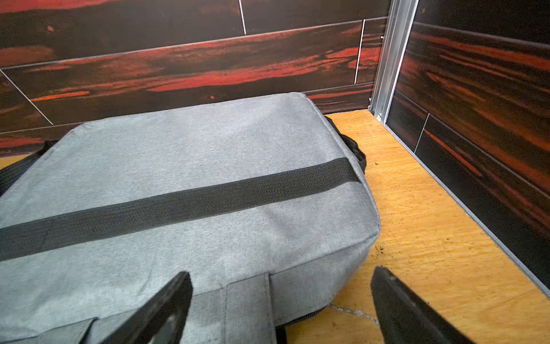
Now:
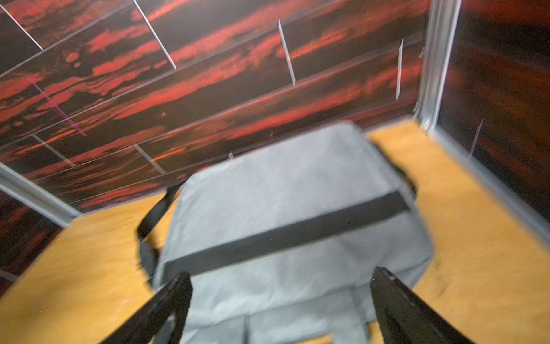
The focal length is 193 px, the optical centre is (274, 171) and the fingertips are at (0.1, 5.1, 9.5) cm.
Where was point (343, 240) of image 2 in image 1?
[270, 209]
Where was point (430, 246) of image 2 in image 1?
[377, 221]
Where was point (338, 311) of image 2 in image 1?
[243, 307]
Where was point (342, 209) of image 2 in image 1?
[276, 173]
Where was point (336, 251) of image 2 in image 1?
[258, 223]
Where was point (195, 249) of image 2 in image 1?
[44, 214]
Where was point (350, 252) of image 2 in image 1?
[277, 225]
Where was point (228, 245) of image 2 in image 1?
[100, 210]
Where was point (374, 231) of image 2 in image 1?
[311, 202]
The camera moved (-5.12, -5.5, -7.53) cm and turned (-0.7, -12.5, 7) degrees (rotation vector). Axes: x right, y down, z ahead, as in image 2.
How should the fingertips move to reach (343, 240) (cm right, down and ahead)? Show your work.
Match in image 1: (270, 209)
Lens distortion: small, but non-square pixels can throw off triangulation
Depth: about 25.4 cm
Right of the camera: about 9.1 cm
Down from the camera: about 8.5 cm
Offset = (right, down, depth) - fingertips = (9.1, 8.5, 25.4) - (0.1, 5.1, 9.5) = (9.0, 3.4, 15.9) cm
Is that point where the fingertips would close? no
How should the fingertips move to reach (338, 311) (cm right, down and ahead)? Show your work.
Match in image 1: (243, 307)
Lens distortion: small
With the camera's turn undone = (243, 307) rotated by (0.7, 12.5, -7) degrees = (302, 303)
Disparity in x = 302 - 338 = -36 px
Pixels from centre = 302 - 274 = 28 px
Depth = (focal length * move right - pixels from centre * move ahead) / disparity = (193 * (-5.12) - 28 * (-7.53)) / (-36) = (-988.16 - (-210.84)) / (-36) = -777.32 / (-36) = 21.6 cm
Right of the camera: about 7.2 cm
Down from the camera: about 14.6 cm
Offset = (right, down, depth) - fingertips = (7.2, 14.6, 21.6) - (0.1, 5.1, 9.5) = (7.1, 9.5, 12.1) cm
Is that point where the fingertips would close? no
